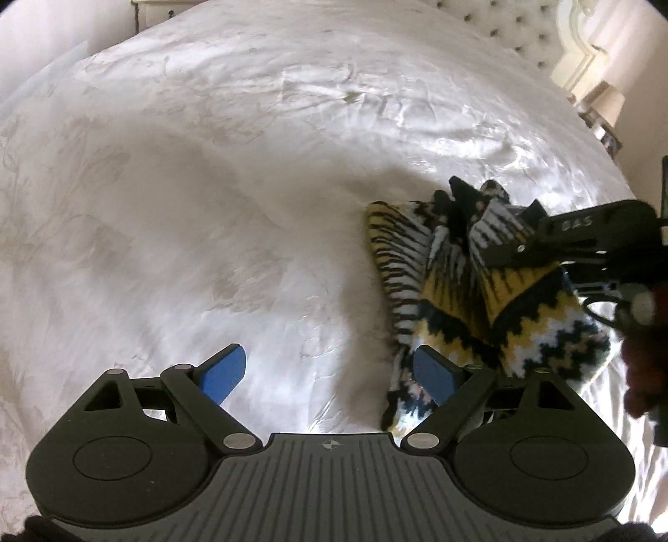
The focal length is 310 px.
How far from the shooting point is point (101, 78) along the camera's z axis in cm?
26.1

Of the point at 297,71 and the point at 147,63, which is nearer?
the point at 147,63

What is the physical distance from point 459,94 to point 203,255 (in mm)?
649

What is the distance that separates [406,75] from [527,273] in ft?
1.75

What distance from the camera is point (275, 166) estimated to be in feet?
0.93

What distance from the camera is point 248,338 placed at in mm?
203

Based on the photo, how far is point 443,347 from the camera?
0.22 m

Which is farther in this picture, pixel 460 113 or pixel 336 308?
pixel 460 113

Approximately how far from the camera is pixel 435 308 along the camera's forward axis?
230mm

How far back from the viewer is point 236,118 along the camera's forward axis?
305mm

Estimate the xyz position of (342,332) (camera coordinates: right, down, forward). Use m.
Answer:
(0.009, 0.038, 0.228)

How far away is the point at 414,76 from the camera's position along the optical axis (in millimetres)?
531

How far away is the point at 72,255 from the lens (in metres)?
0.18

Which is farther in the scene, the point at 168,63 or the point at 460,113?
the point at 460,113

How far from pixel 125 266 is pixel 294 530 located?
0.22 meters

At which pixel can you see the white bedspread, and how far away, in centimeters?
(208, 188), 24.5 centimeters

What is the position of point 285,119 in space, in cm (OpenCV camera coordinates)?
(-5.2, -19.0, 32.7)

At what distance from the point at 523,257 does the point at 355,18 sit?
91.1 cm
